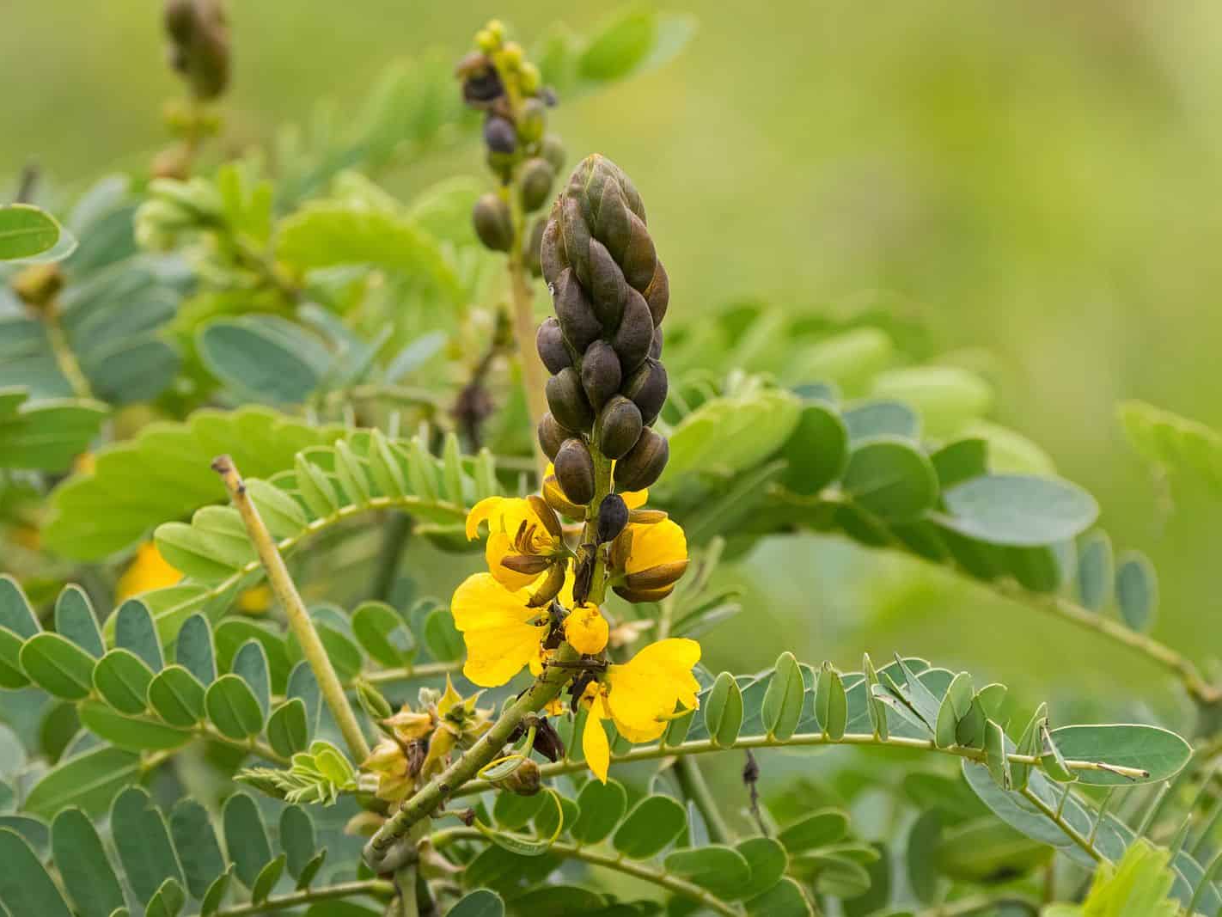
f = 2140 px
How far does the green leaf at (1019, 510) extend at its longest?
4.1 centimeters

Set the gripper width for the yellow flower cluster at (552, 614): how wide is it?
5.5 centimeters

Let me know the length of the hairy stem at (294, 609).
7.0 centimeters

